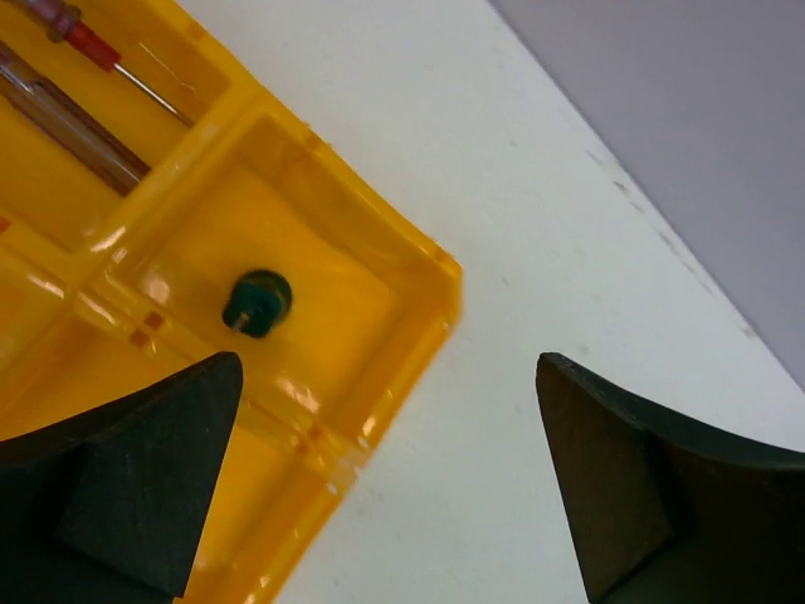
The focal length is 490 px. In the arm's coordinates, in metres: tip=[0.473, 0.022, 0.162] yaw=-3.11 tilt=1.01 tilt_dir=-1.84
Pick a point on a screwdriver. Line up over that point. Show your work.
Screwdriver: pixel (63, 22)
Spot straight below the gripper: (284, 349)
Offset right in the picture: about -0.114 m
Offset up in the picture: about 0.164 m
Picture right, in the arm's axes = (cos(yaw), sin(yaw)) = (cos(-3.11), sin(-3.11)) = (-1.000, -0.032)
Picture up, in the arm's axes = (-sin(yaw), cos(yaw)) = (0.032, -1.000)
Move = offset right * picture right + offset up * picture up = -0.114 * (-1.000, -0.032) + 0.164 * (0.032, -1.000) = (0.119, -0.160) m
Target = tip + move = (0.473, 0.022) + (0.119, -0.160) = (0.592, -0.138) m
Distance to move = sqrt(0.119^2 + (-0.160)^2) = 0.199 m
Lined up before the move (within 0.02 m)? 0.199 >= 0.02, so no
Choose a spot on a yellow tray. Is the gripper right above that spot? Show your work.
Yellow tray: pixel (116, 283)
Spot straight below the gripper: (284, 349)
Offset right in the picture: about -0.083 m
Offset up in the picture: about 0.030 m
Picture right, in the arm's axes = (cos(yaw), sin(yaw)) = (cos(-3.11), sin(-3.11)) = (-1.000, -0.032)
Picture up, in the arm's axes = (-sin(yaw), cos(yaw)) = (0.032, -1.000)
Move = offset right * picture right + offset up * picture up = -0.083 * (-1.000, -0.032) + 0.030 * (0.032, -1.000) = (0.084, -0.027) m
Target = tip + move = (0.473, 0.022) + (0.084, -0.027) = (0.557, -0.005) m
Distance to move = sqrt(0.084^2 + (-0.027)^2) = 0.088 m
Lined up (within 0.02 m)? 0.088 >= 0.02, so no
